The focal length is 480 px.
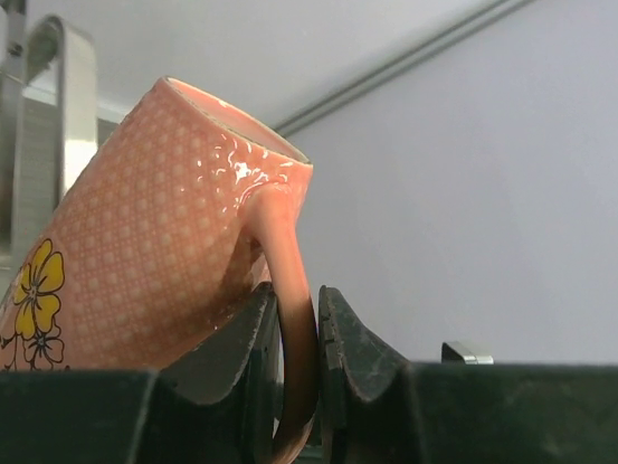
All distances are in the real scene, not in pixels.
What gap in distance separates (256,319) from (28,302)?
3.18 inches

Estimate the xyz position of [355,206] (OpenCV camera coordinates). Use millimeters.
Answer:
(90, -49, 927)

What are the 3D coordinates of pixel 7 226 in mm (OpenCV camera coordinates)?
(-175, -3, 277)

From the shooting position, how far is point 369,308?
0.890 meters

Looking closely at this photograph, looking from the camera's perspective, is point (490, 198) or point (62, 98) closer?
point (62, 98)

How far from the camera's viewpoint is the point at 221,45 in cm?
75.4

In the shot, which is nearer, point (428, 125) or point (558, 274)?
point (558, 274)

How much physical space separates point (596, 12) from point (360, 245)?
20.56 inches

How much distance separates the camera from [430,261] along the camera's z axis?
32.78 inches

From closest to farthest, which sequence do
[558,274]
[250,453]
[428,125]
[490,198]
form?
1. [250,453]
2. [558,274]
3. [490,198]
4. [428,125]

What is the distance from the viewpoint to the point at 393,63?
2.930 ft

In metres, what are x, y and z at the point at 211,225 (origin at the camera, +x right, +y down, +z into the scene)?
(-0.027, -0.002, 0.133)

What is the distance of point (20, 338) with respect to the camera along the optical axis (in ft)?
0.474

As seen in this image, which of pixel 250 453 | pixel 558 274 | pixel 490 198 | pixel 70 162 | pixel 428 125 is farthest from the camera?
pixel 428 125

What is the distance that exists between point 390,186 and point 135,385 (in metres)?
0.873

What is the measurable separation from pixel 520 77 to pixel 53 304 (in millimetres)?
809

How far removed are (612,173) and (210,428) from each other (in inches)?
30.93

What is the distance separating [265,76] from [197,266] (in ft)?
2.554

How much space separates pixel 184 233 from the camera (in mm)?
133

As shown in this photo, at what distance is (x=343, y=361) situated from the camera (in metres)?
0.087

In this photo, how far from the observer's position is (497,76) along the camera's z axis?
2.626ft

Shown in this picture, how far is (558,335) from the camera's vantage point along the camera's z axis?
714 millimetres

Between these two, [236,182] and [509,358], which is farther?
[509,358]
